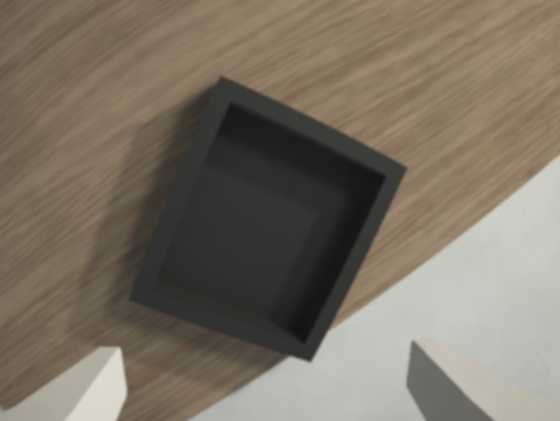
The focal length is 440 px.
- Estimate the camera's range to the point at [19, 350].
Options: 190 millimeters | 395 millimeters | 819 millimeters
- 190 millimeters
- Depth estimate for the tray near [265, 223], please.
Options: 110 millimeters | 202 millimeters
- 202 millimeters
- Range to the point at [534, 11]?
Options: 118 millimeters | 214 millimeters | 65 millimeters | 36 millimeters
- 214 millimeters
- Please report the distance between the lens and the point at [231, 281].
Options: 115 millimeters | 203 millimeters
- 203 millimeters
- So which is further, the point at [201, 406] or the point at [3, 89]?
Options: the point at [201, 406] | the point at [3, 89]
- the point at [201, 406]
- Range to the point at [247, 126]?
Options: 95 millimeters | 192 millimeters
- 192 millimeters
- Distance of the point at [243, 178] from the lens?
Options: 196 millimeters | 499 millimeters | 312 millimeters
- 196 millimeters
